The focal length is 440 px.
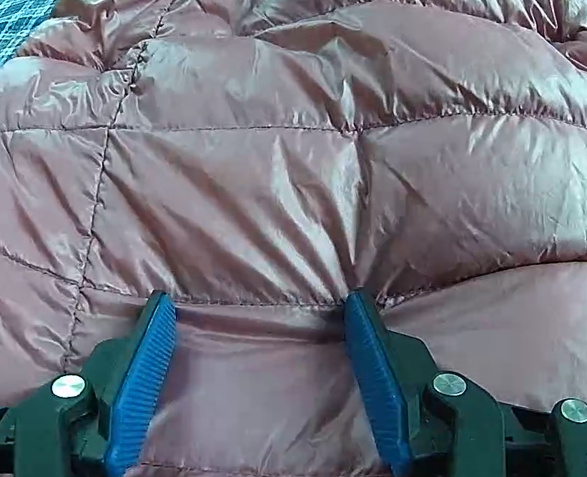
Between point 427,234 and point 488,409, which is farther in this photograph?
point 427,234

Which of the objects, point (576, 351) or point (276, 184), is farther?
point (276, 184)

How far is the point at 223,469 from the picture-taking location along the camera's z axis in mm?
97

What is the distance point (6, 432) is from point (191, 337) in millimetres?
59

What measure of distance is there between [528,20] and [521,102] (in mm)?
62

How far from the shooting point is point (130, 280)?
0.387 feet

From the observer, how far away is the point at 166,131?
0.14m

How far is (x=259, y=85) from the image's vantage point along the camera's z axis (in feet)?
0.47

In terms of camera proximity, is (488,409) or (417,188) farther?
(417,188)

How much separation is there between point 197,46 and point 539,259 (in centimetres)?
14.3

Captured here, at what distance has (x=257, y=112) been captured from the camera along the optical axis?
5.43 inches

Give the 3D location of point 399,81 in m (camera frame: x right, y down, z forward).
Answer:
(0.035, -0.050, 0.133)

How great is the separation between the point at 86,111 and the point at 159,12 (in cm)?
6.7

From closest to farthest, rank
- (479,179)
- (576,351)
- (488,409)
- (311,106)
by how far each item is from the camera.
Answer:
(488,409)
(576,351)
(479,179)
(311,106)

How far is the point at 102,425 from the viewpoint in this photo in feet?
0.23

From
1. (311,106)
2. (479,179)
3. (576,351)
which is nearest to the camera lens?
(576,351)

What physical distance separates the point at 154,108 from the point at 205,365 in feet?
0.29

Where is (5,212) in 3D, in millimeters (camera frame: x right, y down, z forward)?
(-91, -6, 119)

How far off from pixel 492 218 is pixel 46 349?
0.414 ft

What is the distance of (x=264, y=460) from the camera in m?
0.10

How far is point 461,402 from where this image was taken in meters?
0.07

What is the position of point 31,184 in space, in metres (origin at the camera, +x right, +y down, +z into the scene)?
(-0.085, -0.016, 0.126)

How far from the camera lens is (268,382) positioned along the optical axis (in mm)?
109
